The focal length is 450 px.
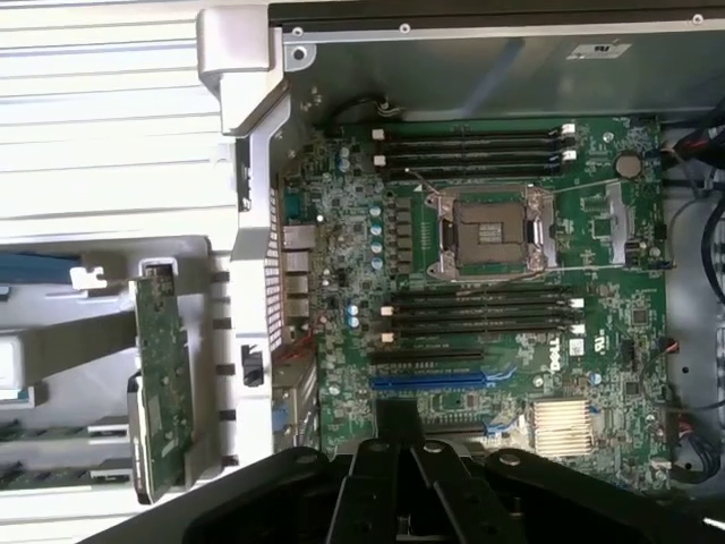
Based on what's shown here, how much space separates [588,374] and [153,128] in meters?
0.417

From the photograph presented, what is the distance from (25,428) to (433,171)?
1.320ft

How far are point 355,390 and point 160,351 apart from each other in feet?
0.493

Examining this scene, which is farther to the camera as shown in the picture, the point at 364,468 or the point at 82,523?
the point at 82,523

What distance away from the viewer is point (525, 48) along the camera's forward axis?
22.6 cm

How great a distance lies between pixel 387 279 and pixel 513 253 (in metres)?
0.102

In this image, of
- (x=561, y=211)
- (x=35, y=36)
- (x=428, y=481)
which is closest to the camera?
(x=428, y=481)

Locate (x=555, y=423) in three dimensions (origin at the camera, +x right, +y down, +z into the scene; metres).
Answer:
(0.155, 0.117, 0.354)

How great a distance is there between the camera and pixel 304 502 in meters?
0.095

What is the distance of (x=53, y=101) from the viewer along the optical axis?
1.247 ft

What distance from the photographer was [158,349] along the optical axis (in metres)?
0.316

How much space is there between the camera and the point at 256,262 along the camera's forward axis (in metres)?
0.207

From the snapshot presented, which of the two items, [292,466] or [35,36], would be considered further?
[35,36]

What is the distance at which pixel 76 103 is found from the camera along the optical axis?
380 millimetres

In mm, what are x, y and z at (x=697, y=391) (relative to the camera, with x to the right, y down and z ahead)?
(274, 93, 359)

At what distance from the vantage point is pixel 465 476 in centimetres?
9.2

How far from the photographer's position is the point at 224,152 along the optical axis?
1.242 ft

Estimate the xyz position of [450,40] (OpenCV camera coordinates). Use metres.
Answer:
(0.042, -0.113, 0.212)

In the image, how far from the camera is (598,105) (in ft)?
1.095

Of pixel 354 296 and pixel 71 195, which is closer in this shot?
pixel 354 296

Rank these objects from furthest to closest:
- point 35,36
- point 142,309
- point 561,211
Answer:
1. point 35,36
2. point 561,211
3. point 142,309

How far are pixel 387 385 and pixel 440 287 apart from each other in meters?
0.089

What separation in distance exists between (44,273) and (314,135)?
21.6 cm
